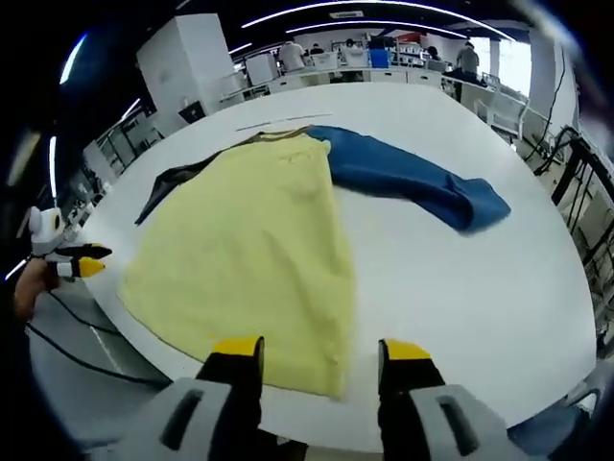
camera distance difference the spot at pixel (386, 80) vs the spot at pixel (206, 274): 134.3 cm
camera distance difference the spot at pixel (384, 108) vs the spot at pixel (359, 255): 24.7 cm
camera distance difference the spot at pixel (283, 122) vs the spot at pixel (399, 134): 14.3 cm
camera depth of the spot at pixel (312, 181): 24.4 cm
